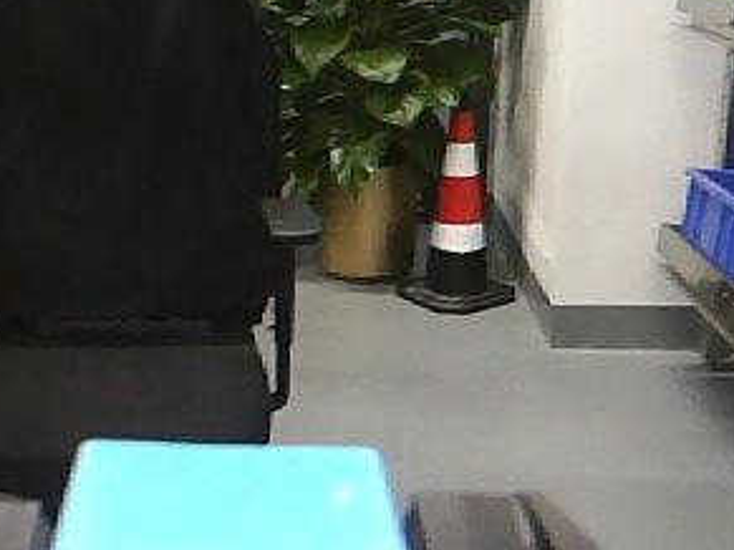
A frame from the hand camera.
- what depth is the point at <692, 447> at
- 273.4 centimeters from the camera.
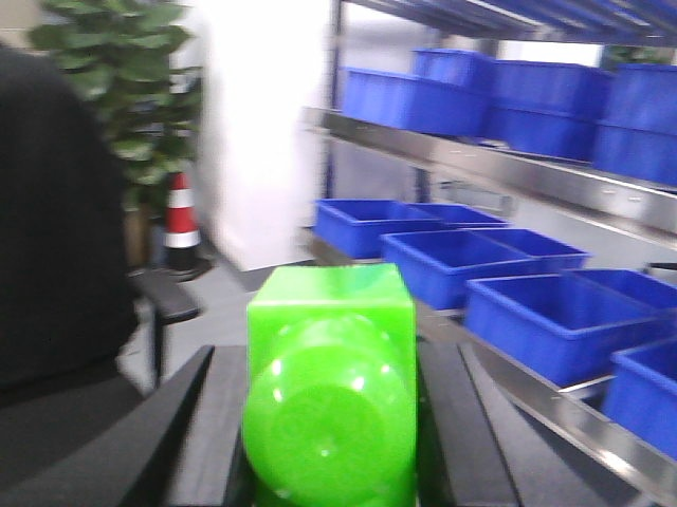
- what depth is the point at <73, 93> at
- 105.4 centimeters from the camera.
